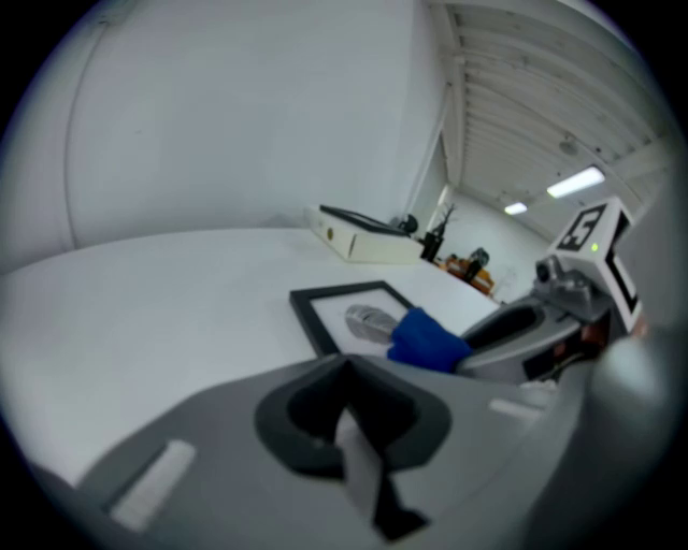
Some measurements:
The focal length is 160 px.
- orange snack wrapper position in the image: not in the image
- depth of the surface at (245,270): 0.20 m
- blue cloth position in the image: (425,338)
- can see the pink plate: no
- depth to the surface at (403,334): 0.12 m
